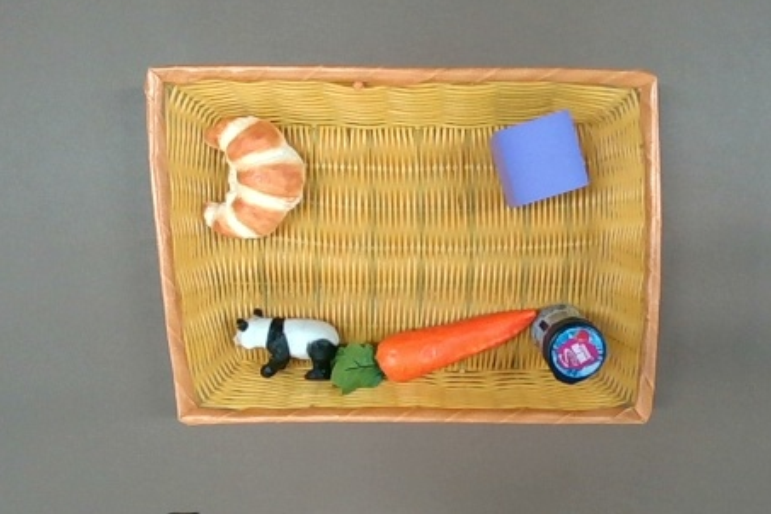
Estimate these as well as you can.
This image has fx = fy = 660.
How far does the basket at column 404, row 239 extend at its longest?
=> 397 mm.
